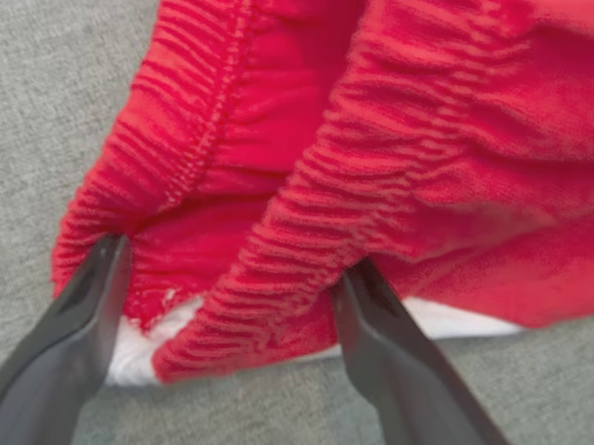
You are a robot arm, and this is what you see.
Between point (492, 368) and the gathered elastic waistband at (371, 138), which is further from where the shot was taken? Reply in plain English. Farther: point (492, 368)
